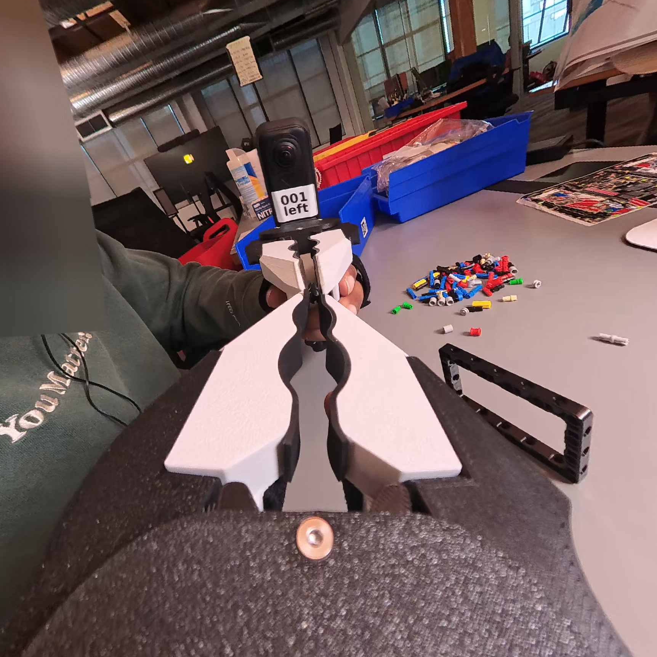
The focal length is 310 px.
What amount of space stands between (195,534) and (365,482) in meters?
0.039

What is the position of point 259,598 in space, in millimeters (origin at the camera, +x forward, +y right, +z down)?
(44, -10, 38)

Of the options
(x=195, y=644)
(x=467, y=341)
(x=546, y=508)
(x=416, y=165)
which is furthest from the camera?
(x=416, y=165)

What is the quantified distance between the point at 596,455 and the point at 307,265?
22.2cm

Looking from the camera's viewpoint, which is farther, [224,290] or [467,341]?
[224,290]

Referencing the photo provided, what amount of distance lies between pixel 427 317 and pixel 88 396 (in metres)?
0.329

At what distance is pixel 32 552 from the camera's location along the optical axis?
170mm

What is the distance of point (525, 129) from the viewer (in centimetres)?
57.8

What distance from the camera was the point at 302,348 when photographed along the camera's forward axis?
385 millimetres

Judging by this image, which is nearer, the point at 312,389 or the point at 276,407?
the point at 276,407

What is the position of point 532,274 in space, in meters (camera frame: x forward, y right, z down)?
(0.345, 0.223, -0.060)

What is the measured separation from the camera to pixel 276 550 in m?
0.048

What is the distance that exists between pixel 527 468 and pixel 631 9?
1.456ft

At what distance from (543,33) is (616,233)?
662.3 centimetres

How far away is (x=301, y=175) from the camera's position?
26.3 centimetres

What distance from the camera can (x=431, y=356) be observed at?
0.966ft

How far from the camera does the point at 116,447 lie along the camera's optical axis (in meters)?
0.066

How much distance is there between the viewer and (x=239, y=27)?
483.4cm

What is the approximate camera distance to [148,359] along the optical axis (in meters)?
0.335

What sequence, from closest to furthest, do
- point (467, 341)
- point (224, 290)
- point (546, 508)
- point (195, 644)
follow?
point (195, 644) → point (546, 508) → point (467, 341) → point (224, 290)

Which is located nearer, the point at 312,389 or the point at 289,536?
the point at 289,536

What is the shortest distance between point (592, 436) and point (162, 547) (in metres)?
0.237

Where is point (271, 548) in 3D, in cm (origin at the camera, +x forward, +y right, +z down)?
(4.9, -0.9, 3.5)
